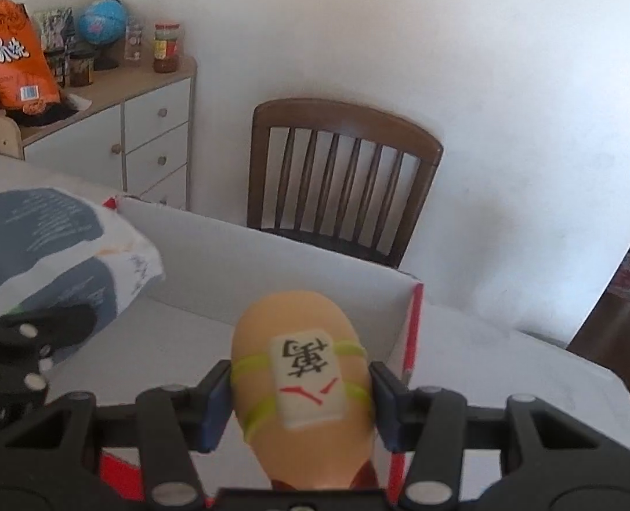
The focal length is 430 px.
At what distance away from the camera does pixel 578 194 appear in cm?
95.5

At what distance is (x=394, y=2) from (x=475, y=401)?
2.868 feet

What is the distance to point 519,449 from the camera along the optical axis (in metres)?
0.069

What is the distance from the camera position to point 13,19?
0.480 meters

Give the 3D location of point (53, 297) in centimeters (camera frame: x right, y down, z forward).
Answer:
(-10.4, 1.6, 14.9)

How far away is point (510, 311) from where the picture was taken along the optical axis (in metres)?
1.190

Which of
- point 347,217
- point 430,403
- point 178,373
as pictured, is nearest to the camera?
point 430,403

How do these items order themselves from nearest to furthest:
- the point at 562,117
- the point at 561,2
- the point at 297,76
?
the point at 561,2 → the point at 562,117 → the point at 297,76

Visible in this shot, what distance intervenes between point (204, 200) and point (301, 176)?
38.5 centimetres

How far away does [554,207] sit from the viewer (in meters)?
0.994

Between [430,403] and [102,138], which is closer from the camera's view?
[430,403]

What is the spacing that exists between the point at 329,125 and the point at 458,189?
36.9 cm

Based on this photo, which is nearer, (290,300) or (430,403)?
(430,403)

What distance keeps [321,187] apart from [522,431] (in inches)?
41.35

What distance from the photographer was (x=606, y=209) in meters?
0.941

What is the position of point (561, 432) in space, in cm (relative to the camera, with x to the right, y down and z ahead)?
(5.1, 3.6, 7.3)

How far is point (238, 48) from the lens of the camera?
1031mm

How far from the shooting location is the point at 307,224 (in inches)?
45.74

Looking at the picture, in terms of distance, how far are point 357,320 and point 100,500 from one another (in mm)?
322

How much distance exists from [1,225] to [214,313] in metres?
0.257

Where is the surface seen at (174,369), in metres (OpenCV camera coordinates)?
(-0.121, 0.098, 0.350)

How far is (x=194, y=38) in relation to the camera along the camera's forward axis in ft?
3.424

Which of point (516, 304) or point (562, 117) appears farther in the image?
point (516, 304)
